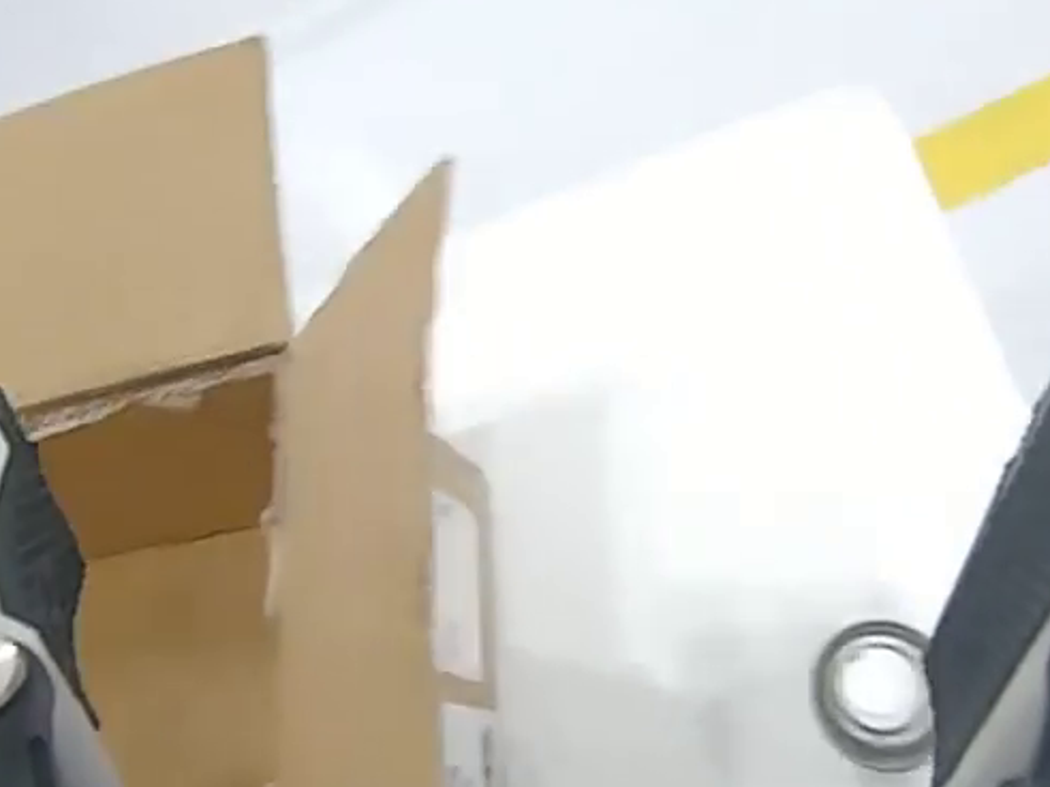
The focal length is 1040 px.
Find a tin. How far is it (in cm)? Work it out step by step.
Pixel: (871, 685)
Edges: (872, 621), (872, 768)
Size in pixels = 768 - 621 = 147 px
Physical size ≈ 5.1 cm
Depth = focal length × physical size / size in pixels = 1040 × 5.1 / 147 = 36.1 cm
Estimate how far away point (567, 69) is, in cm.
133.8
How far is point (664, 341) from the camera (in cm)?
48.3
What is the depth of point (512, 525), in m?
0.47
